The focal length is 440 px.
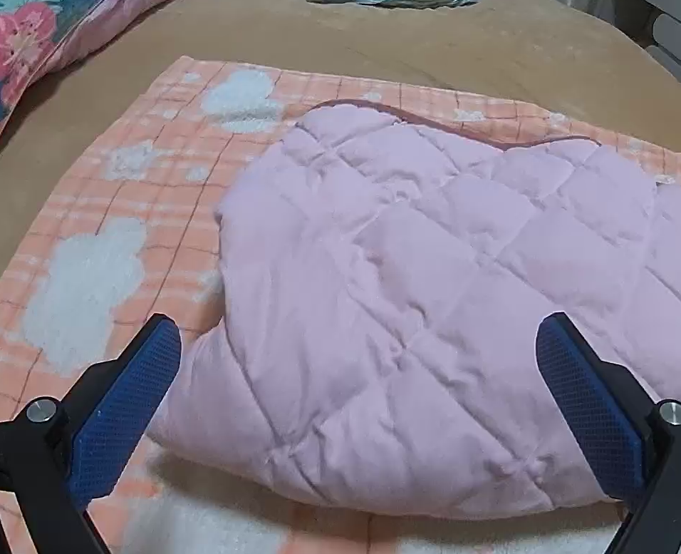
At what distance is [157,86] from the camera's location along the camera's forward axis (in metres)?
0.478

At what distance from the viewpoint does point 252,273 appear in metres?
0.207

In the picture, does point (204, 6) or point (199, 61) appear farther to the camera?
point (204, 6)

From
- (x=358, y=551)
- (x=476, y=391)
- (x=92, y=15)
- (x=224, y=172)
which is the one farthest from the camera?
(x=92, y=15)

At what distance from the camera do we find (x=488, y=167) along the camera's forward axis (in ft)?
0.934

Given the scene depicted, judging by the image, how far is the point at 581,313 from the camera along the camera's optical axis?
0.658ft

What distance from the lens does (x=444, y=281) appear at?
8.48 inches

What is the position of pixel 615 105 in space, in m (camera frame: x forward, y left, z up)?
(0.647, -0.510, 0.294)

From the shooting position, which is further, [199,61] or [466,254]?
[199,61]

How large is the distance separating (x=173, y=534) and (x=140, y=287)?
180 millimetres

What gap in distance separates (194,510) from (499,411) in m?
0.163

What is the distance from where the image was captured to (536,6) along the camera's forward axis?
112.6 cm

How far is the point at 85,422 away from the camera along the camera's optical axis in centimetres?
7.1

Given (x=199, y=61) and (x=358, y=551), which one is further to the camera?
(x=199, y=61)

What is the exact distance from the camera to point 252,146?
1.396 ft

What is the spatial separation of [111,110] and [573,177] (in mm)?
492

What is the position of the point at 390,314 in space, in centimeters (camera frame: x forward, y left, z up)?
(20.3, -2.3, -1.8)

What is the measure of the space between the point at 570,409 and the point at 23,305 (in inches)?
13.67

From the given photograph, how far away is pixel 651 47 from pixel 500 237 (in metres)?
2.373

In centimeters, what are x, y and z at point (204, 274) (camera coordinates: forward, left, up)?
(32.0, 10.2, 0.0)

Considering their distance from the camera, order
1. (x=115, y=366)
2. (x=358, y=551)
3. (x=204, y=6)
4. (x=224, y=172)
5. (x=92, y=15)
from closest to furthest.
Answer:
(x=115, y=366)
(x=358, y=551)
(x=224, y=172)
(x=92, y=15)
(x=204, y=6)

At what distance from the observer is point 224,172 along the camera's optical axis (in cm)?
39.6

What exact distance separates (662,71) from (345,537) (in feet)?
4.608
